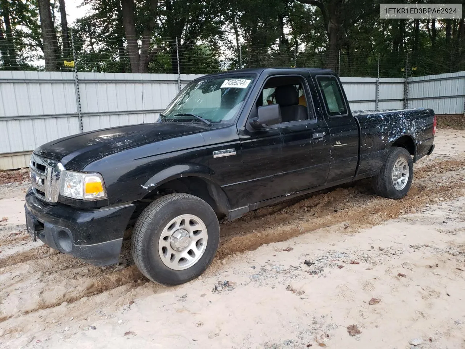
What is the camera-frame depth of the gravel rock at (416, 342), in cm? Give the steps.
Edge pixels: (408, 342), (423, 340)
Physical span across the line of sight ≈ 10.0 cm
Apparent span = √((423 - 408)² + (342 - 340)²) = 15 px
Focal length ≈ 360 px
Distance = focal length · physical span / apparent span = 360 · 10.0 / 15 = 240.0 cm
